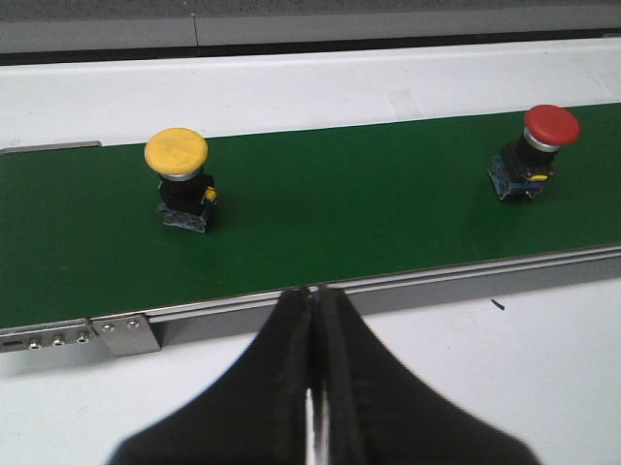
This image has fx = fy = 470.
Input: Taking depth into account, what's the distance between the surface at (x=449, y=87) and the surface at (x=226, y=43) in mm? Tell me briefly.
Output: Estimated: 268 mm.
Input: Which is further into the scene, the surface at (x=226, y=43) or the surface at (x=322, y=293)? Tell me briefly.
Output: I'd go with the surface at (x=226, y=43).
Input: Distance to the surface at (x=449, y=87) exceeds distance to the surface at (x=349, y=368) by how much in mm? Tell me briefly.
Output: Around 486 mm, I think.
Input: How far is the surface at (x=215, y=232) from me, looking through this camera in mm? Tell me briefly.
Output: Looks like 348 mm.
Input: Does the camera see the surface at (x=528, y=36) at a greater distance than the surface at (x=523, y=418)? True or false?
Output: True
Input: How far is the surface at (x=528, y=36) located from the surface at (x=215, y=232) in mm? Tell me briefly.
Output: My estimate is 515 mm.
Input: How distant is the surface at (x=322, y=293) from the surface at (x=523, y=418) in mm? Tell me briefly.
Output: 321 mm or so.
